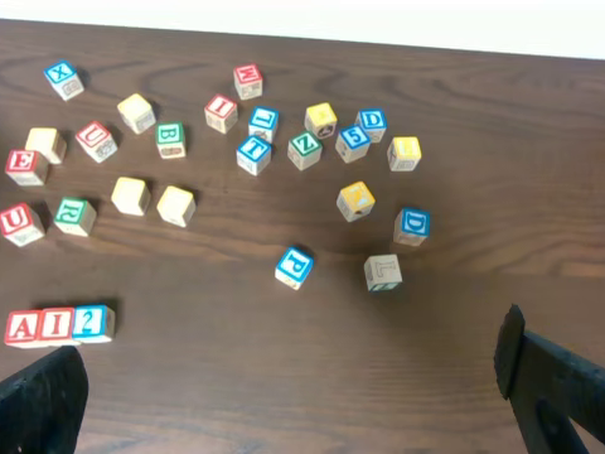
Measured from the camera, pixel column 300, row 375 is forty-one centimetres away.
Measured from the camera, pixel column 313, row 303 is forty-four centimetres away.
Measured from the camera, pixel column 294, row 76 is fifty-seven centimetres away.
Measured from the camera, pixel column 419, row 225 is forty-six centimetres away.
